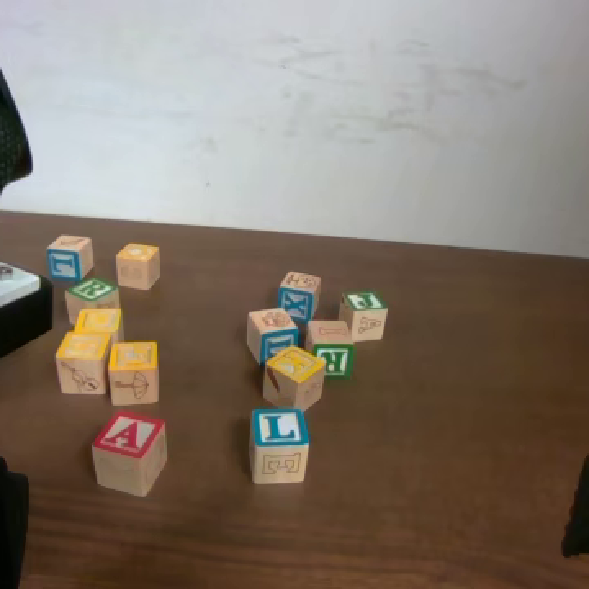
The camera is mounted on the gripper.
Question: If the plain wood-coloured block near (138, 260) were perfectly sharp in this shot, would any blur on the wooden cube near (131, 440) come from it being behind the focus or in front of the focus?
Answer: In front of the focus.

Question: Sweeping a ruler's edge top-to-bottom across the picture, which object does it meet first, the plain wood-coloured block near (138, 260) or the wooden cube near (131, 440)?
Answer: The plain wood-coloured block.

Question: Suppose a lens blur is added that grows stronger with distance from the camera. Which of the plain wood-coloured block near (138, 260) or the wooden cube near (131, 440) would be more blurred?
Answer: The plain wood-coloured block.

